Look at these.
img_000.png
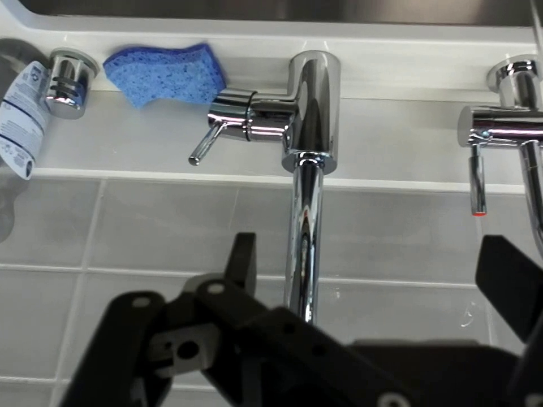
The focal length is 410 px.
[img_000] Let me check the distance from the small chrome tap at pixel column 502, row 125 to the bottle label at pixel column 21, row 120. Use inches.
~18 in.
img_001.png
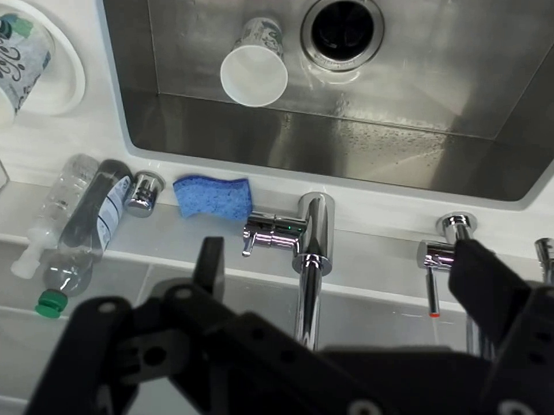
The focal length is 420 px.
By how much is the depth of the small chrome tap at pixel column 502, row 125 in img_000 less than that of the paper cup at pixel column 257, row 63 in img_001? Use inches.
7 in.
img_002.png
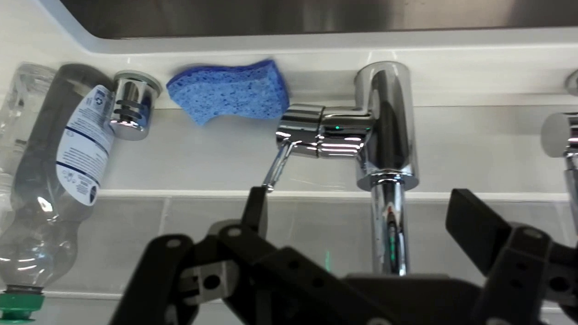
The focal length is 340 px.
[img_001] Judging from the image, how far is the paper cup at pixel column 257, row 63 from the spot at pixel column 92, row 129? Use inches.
~9 in.
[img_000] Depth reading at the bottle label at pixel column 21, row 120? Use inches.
~16 in.
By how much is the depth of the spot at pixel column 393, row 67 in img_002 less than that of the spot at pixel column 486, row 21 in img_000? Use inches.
3 in.
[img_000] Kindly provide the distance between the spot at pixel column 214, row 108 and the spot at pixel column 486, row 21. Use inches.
~11 in.
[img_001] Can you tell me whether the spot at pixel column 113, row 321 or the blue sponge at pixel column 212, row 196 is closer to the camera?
The spot at pixel column 113, row 321.
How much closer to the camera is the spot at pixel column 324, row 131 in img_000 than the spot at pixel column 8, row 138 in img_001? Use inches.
8 in.
